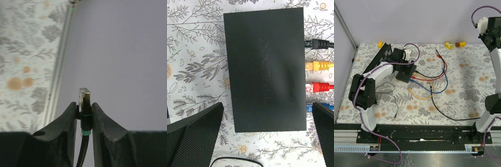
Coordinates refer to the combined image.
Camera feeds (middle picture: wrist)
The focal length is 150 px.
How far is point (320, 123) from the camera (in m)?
0.124
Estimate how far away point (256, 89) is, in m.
0.197
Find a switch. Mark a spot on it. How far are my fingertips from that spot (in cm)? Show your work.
Where the fingertips would meet: pixel (268, 104), depth ≈ 14.9 cm
Switch: pixel (266, 67), depth ≈ 19.2 cm
Ahead = object depth − fingertip depth = 19.2 − 14.9 = 4.3 cm
Right of the fingertips ≈ -0.3 cm
Down from the fingertips ≈ -4.1 cm
Total distance = √(ahead² + right² + down²) = √(4.3² + (-0.3)² + (-4.1)²) = 5.9 cm
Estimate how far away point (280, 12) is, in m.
0.181
